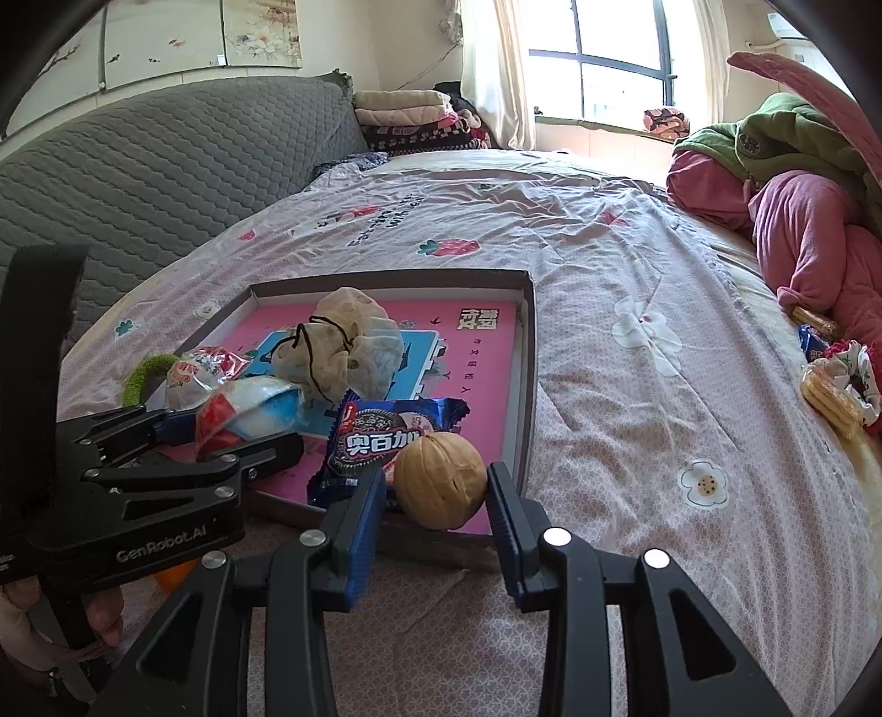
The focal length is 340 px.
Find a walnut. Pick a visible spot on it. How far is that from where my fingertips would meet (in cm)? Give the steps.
Where the fingertips would meet: pixel (440, 479), depth ≈ 12.9 cm
Walnut: pixel (442, 480), depth ≈ 10.3 cm
Ahead = object depth − fingertip depth = 10.3 − 12.9 = -2.6 cm
Right of the fingertips ≈ 0.0 cm
Down from the fingertips ≈ -0.7 cm
Total distance = √(ahead² + right² + down²) = √((-2.6)² + 0.0² + (-0.7)²) = 2.7 cm
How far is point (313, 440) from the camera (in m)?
0.187
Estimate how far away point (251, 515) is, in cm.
15.2
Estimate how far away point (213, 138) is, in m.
0.644
